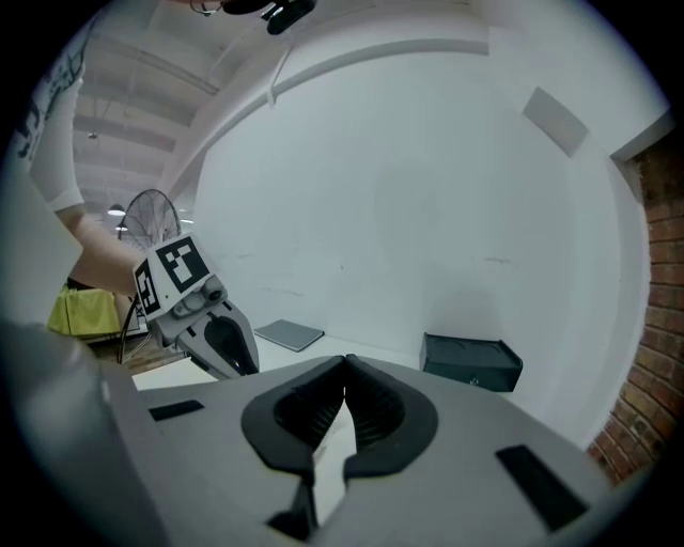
I need to know: is the spot at column 284, row 152 nearer the camera than the spot at column 434, row 313 is? Return JSON.
=> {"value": false}
From where the camera stands, is the spot at column 308, row 235 or the spot at column 429, row 241 closer? Return JSON.
=> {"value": "spot at column 429, row 241"}
In this picture, how far from the camera is the spot at column 326, row 157? (in inches) Return JSON.
=> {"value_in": 22.5}
I want to know how far the spot at column 308, row 235 is from the spot at column 353, row 306. (in inches) Return JSON.
=> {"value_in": 12.6}
